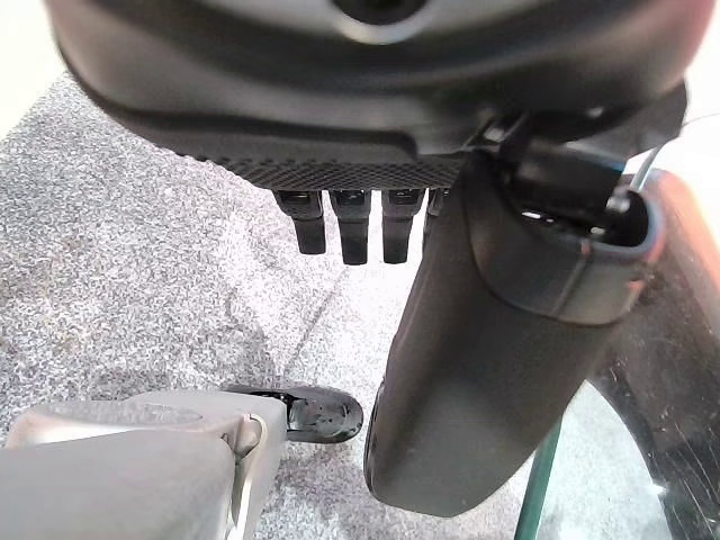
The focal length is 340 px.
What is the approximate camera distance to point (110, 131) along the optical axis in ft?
1.55

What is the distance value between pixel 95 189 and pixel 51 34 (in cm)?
29.6

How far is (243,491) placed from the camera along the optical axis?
0.16 meters

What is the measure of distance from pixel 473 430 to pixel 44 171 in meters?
0.59

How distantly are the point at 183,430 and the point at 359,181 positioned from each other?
5.22 inches

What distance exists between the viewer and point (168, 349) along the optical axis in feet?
1.36

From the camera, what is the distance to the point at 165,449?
0.406 ft

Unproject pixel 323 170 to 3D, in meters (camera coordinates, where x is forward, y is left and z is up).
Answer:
(0.082, 0.012, 0.027)

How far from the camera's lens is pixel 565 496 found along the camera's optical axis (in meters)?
0.50

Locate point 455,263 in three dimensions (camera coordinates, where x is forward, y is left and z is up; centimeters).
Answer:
(4.9, -1.1, 0.3)

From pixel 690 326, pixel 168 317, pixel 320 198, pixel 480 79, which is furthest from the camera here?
pixel 168 317

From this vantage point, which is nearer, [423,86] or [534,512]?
[423,86]

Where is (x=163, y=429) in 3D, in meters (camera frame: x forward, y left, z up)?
(0.142, 0.088, -0.060)

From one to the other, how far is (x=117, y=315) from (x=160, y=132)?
45.2cm

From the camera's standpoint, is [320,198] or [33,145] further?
[33,145]

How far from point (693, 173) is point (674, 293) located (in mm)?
112

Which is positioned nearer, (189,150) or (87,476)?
(189,150)

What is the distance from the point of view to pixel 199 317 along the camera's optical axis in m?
0.44

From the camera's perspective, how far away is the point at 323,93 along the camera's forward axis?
4.9cm

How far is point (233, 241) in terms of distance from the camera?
481mm

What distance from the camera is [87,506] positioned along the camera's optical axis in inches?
3.22

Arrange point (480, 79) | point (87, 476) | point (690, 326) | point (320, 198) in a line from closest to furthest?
1. point (480, 79)
2. point (87, 476)
3. point (320, 198)
4. point (690, 326)

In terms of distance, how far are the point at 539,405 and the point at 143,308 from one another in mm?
481
